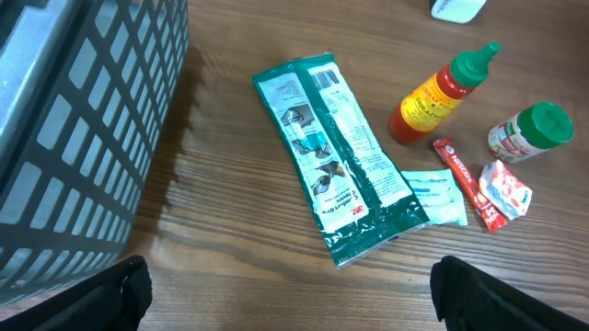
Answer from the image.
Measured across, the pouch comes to 11.9 cm.
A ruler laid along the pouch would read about 29.4 cm.
